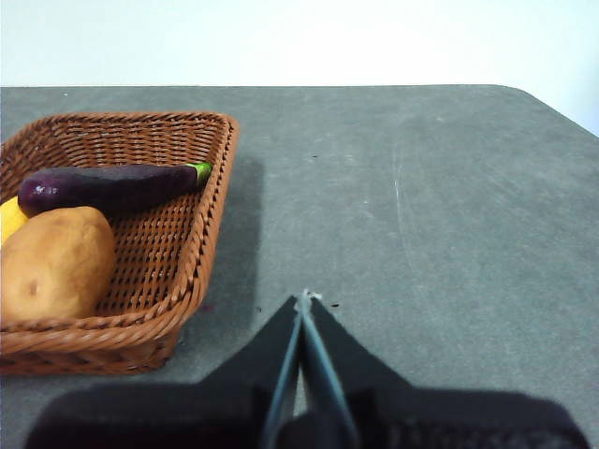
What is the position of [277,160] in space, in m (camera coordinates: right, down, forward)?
(-0.034, -0.072, 0.485)

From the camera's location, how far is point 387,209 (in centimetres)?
40.1

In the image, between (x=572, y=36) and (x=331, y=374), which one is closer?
(x=331, y=374)

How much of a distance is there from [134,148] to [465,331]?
339 millimetres

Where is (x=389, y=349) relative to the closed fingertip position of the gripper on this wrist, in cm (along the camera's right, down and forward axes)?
(5.2, 5.4, 13.3)

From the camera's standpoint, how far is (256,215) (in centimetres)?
38.9

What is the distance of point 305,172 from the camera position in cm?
46.2

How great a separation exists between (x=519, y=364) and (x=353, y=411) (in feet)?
0.767

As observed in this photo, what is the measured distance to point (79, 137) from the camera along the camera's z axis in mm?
406

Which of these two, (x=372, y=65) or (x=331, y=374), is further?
(x=372, y=65)

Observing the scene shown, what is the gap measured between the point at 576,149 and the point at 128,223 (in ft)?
1.678

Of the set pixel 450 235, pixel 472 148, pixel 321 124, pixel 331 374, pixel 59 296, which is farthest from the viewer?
pixel 321 124

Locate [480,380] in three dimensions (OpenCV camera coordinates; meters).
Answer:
(0.102, 0.092, 0.249)

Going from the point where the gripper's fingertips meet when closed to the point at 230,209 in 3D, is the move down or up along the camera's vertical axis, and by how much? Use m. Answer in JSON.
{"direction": "up", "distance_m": 0.039}

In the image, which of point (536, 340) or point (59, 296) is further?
point (536, 340)

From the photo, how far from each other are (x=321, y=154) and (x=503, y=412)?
1.497 feet

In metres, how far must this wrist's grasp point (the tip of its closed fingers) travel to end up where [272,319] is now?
0.026

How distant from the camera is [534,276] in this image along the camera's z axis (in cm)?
32.4

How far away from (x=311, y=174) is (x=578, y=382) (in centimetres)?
29.9

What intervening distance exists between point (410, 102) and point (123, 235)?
48.9 cm

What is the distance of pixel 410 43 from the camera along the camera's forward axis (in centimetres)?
69.1

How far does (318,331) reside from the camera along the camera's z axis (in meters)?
0.102

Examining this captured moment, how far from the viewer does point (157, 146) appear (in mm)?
417

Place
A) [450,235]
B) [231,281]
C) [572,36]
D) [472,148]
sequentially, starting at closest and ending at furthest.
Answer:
[231,281] → [450,235] → [472,148] → [572,36]

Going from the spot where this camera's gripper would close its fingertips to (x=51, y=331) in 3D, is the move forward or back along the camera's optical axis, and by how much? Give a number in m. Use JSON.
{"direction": "forward", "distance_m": 0.063}

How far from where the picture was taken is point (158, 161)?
422 millimetres

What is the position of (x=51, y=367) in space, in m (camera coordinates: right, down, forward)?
(-0.142, 0.080, 0.236)
